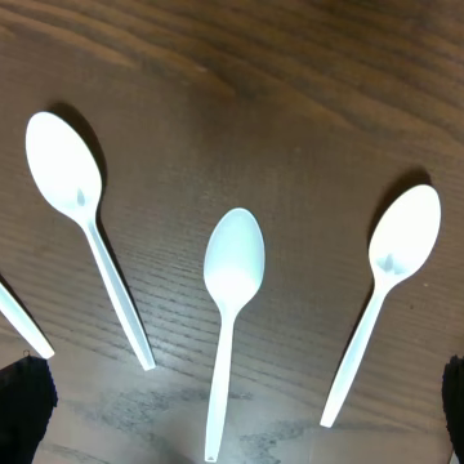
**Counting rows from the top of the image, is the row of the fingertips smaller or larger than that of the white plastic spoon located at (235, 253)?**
The row number is larger for the fingertips.

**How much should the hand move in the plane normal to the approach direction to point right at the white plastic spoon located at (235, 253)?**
Go 4 mm left and 53 mm down.

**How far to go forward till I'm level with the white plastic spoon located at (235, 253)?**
Still 156 mm.

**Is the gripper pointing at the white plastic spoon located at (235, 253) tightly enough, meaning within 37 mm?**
No

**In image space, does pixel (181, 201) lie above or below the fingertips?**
Pixel (181, 201) appears above the fingertips in the 2D image.

